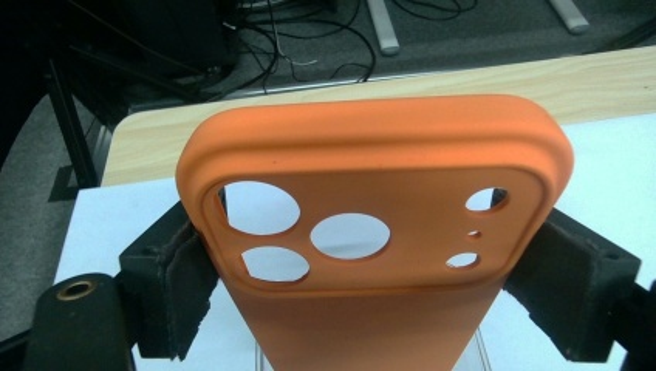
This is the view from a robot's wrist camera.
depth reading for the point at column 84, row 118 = 1.191 metres.
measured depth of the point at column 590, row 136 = 0.278 metres.
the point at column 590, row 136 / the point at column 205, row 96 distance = 1.228 metres.
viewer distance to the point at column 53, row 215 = 1.060 metres.
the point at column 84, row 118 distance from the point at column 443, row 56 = 1.334 metres.
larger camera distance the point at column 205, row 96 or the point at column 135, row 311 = The point at column 205, row 96.
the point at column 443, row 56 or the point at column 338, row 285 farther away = The point at column 443, row 56.
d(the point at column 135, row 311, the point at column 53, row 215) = 1.299 metres.
